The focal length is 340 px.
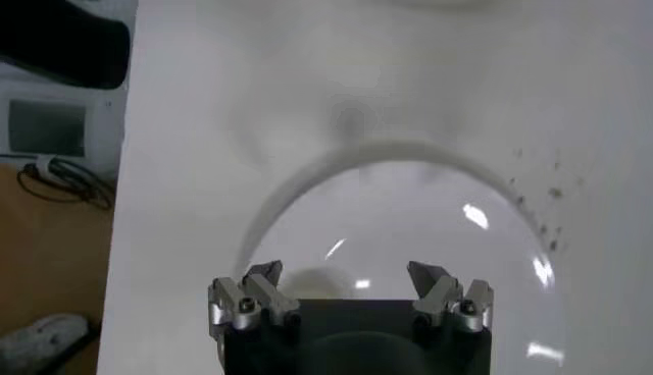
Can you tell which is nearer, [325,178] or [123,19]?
[325,178]

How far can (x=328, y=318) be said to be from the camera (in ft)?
0.502

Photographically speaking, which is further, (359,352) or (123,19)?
(123,19)

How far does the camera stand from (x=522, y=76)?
362 millimetres

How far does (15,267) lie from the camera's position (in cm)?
94.3

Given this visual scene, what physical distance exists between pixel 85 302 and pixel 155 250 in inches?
34.84

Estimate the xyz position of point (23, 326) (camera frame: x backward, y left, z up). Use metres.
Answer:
(-0.937, 0.854, -0.377)

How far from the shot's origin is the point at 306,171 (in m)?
0.330

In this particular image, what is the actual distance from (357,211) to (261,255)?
9.6 centimetres

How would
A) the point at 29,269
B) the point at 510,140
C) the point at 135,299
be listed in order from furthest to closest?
1. the point at 29,269
2. the point at 510,140
3. the point at 135,299

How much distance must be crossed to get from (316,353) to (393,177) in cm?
21.3

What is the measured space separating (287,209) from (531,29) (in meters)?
0.333

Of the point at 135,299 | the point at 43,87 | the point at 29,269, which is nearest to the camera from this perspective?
the point at 135,299

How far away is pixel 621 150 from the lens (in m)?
0.379

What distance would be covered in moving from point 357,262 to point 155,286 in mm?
189

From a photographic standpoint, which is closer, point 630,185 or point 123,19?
point 630,185

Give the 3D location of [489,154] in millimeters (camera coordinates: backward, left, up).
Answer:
(-351, -166, 39)

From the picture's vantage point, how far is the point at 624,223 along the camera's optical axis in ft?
1.228

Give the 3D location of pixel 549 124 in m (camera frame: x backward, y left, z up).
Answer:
(-0.363, -0.237, 0.072)

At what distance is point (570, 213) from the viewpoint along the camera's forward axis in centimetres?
36.1

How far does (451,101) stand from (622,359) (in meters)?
0.340

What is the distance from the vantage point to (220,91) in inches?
12.85

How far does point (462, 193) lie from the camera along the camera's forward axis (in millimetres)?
326
